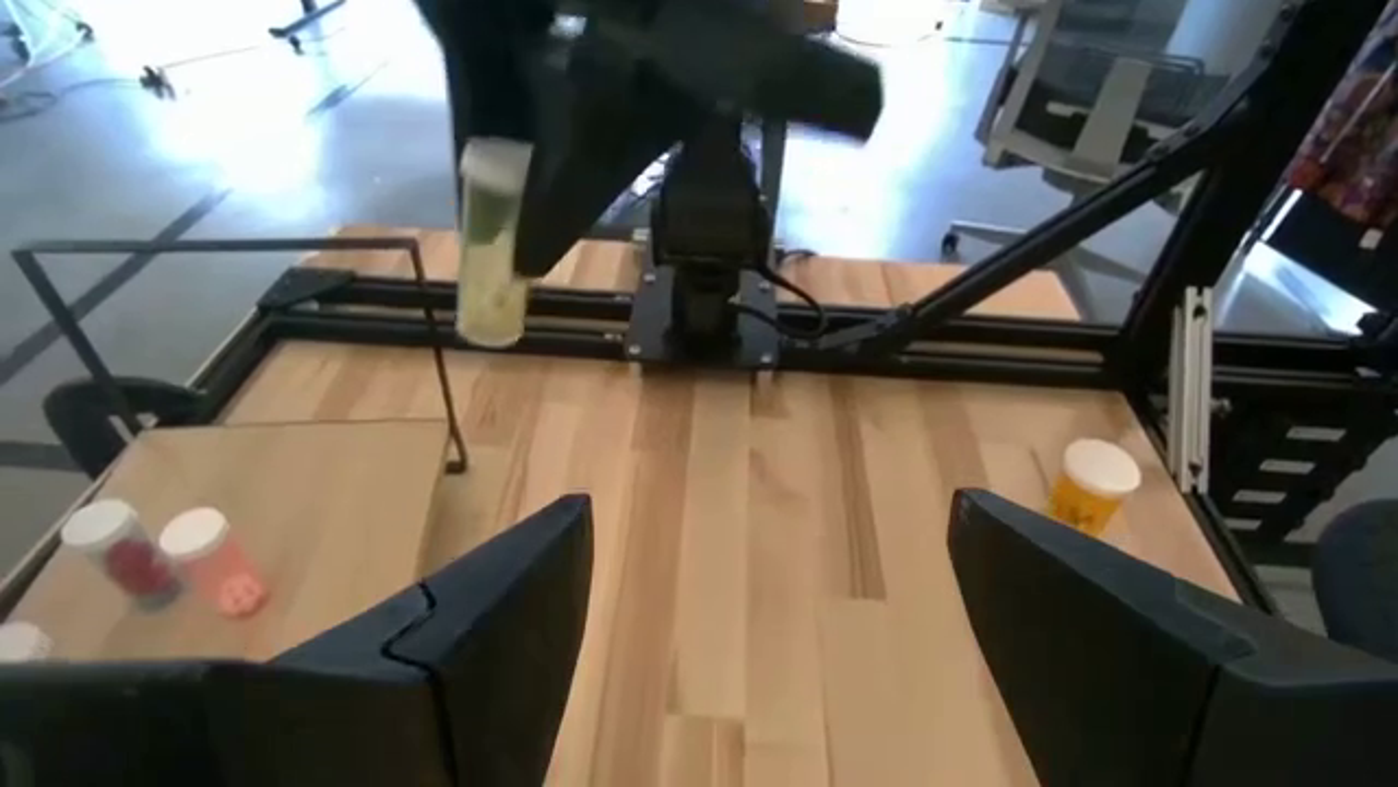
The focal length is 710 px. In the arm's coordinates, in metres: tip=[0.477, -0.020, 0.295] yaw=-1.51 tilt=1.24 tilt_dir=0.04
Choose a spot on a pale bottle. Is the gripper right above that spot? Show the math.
Pale bottle: pixel (492, 248)
Spot straight below the gripper: below the image
Gap right in the image ≈ -0.075 m
Gap up in the image ≈ 0.124 m
Image right, in the arm's axes = (cos(yaw), sin(yaw)) = (cos(-1.51), sin(-1.51)) = (0.061, -0.998)
Image up, in the arm's axes = (-sin(yaw), cos(yaw)) = (0.998, 0.061)
Move = gap right * image right + gap up * image up = -0.075 * (0.061, -0.998) + 0.124 * (0.998, 0.061) = (0.119, 0.082) m
New position = tip + move = (0.477, -0.020) + (0.119, 0.082) = (0.596, 0.062) m
Length of the move = sqrt(0.119^2 + 0.082^2) = 0.145 m
Lined up (within 0.02 m)? 0.145 >= 0.02, so no
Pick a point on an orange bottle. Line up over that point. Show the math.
Orange bottle: pixel (1086, 486)
Spot straight below the gripper: below the image
Gap right in the image ≈ 0.239 m
Gap up in the image ≈ 0.233 m
Image right, in the arm's axes = (cos(yaw), sin(yaw)) = (cos(-1.51), sin(-1.51)) = (0.061, -0.998)
Image up, in the arm's axes = (-sin(yaw), cos(yaw)) = (0.998, 0.061)
Move = gap right * image right + gap up * image up = 0.239 * (0.061, -0.998) + 0.233 * (0.998, 0.061) = (0.247, -0.224) m
New position = tip + move = (0.477, -0.020) + (0.247, -0.224) = (0.724, -0.244) m
Length of the move = sqrt(0.247^2 + (-0.224)^2) = 0.333 m
Lined up before the move (within 0.02 m)? 0.333 >= 0.02, so no
